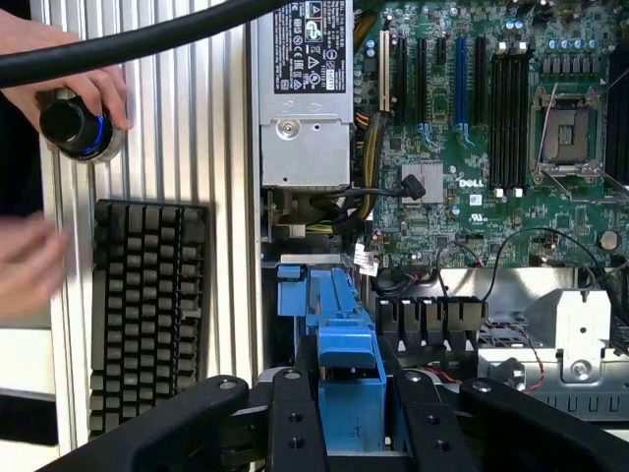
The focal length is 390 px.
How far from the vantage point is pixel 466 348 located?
35.5 cm

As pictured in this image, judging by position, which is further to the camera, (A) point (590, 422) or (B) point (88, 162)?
(B) point (88, 162)

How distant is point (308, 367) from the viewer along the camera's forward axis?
0.390ft

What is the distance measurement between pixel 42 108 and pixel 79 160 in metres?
0.06

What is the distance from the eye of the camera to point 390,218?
42.8 centimetres

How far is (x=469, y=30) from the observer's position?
409 millimetres

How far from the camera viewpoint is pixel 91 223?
0.45m

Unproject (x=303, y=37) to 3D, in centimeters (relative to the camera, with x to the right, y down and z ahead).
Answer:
(-0.8, -14.1, 26.9)

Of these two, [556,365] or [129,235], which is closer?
[556,365]

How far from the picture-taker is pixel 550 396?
355mm

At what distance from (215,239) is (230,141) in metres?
0.11

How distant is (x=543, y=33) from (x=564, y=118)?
9.3cm

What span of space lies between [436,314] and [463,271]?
10.3cm

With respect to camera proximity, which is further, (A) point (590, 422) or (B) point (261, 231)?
(A) point (590, 422)

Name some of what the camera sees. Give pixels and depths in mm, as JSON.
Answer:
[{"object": "knob", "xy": [67, 127], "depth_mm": 391}, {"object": "blue-railed disk", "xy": [350, 387], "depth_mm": 112}]

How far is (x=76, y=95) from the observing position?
1.322ft

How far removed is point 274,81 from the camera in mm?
271

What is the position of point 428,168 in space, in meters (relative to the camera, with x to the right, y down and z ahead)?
(0.123, -0.077, 0.413)
